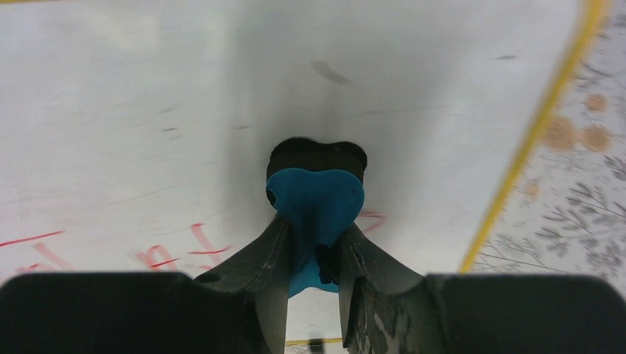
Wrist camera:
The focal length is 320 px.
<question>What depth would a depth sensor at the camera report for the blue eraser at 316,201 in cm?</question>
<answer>11.8 centimeters</answer>
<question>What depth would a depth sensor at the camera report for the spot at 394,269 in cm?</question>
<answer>8.3 centimeters</answer>
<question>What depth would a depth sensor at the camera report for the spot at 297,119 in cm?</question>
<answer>12.9 centimeters</answer>
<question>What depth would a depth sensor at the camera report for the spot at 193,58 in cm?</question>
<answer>11.0 centimeters</answer>
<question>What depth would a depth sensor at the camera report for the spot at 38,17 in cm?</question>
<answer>9.4 centimeters</answer>
